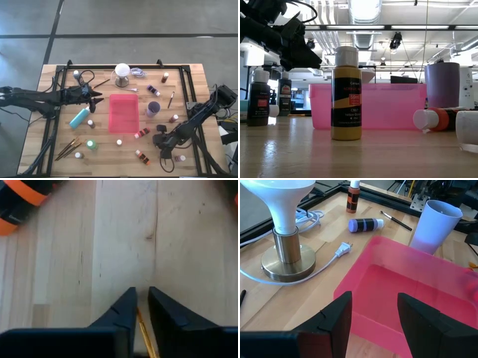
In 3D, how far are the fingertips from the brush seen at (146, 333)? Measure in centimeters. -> The fingertips are 2.5 centimetres from the brush seen at (146, 333).
